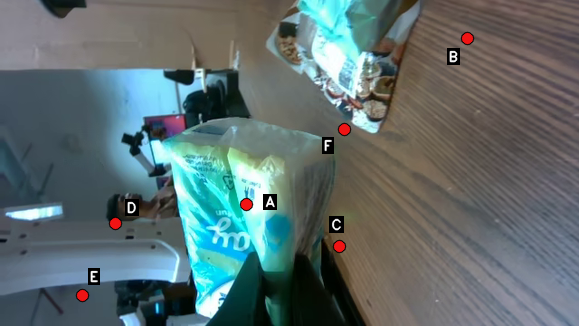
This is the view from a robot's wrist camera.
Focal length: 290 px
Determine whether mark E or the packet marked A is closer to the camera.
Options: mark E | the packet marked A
the packet marked A
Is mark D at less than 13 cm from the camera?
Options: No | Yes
No
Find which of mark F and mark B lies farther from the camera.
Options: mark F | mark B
mark F
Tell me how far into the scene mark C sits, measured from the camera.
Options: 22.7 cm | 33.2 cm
33.2 cm
